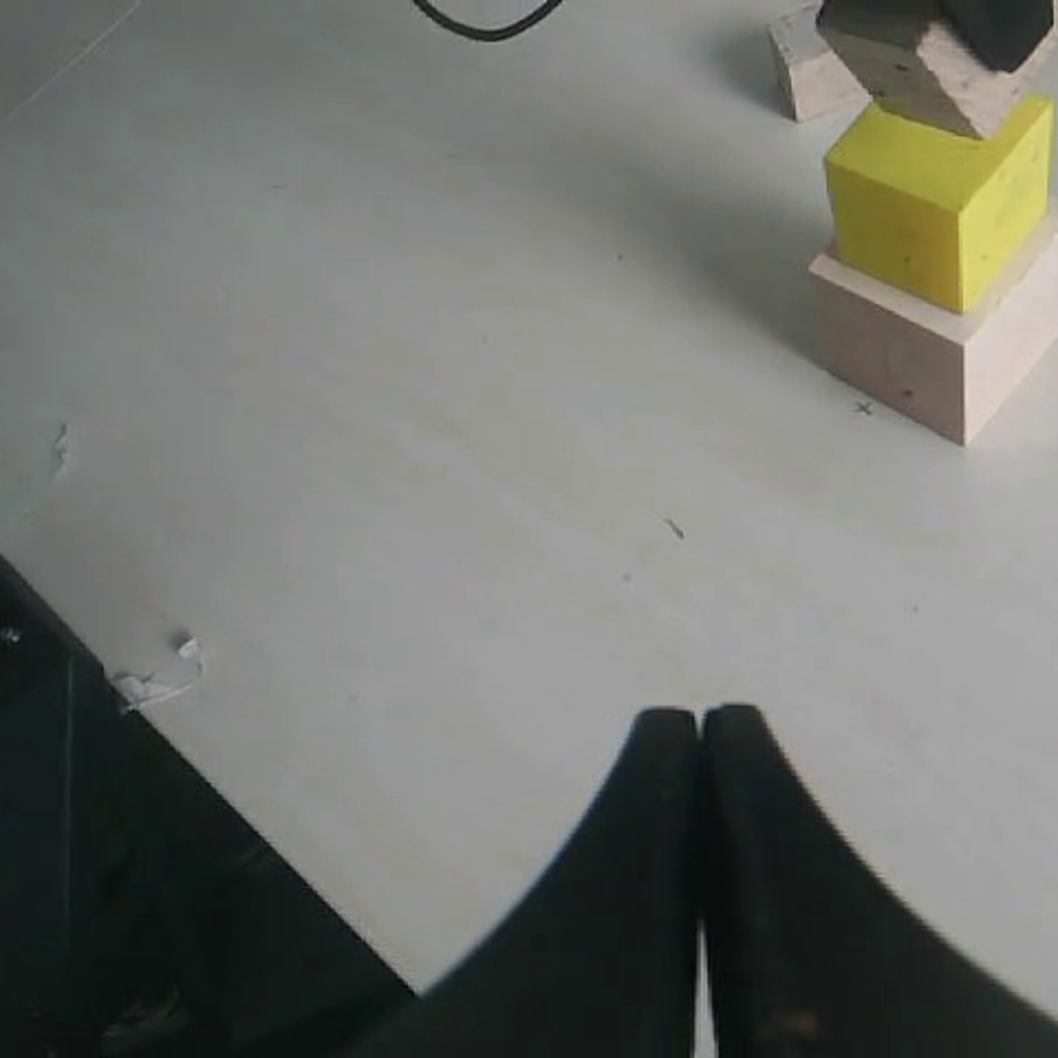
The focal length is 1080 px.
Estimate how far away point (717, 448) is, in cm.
52.3
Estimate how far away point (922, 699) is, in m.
0.44
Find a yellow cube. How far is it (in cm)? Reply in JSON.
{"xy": [937, 208], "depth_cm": 38.6}
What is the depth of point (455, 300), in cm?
60.9
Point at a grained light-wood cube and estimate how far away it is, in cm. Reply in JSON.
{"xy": [937, 364], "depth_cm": 45.3}
